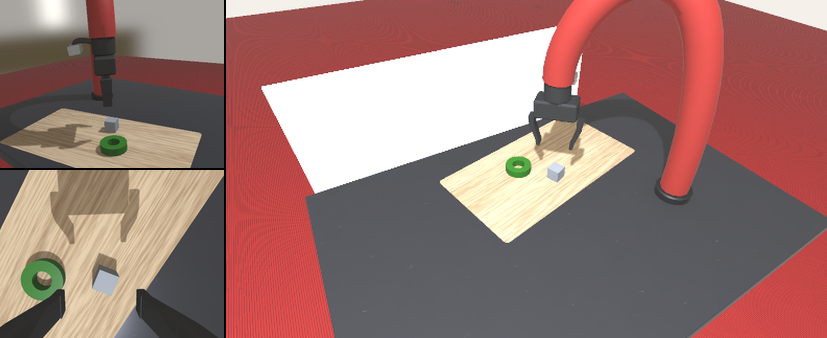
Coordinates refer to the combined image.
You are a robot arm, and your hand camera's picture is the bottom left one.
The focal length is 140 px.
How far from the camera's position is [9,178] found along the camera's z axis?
192 millimetres

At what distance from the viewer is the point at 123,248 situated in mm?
234

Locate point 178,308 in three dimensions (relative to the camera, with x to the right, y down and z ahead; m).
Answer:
(0.121, 0.099, 0.267)

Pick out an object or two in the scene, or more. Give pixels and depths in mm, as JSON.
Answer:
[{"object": "block", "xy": [105, 280], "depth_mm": 206}]

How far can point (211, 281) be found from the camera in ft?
0.871

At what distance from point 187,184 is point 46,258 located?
10.18 inches

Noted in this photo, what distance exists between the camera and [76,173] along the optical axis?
20.4 centimetres

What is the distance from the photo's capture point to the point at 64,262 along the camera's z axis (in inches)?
8.88

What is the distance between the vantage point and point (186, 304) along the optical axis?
0.268 metres

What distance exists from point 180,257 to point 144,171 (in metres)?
0.155

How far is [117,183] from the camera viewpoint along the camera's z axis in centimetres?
21.5

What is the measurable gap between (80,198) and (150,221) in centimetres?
12.1

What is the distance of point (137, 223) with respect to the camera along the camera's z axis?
0.230 meters

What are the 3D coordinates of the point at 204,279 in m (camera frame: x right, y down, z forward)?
(0.162, 0.045, 0.263)
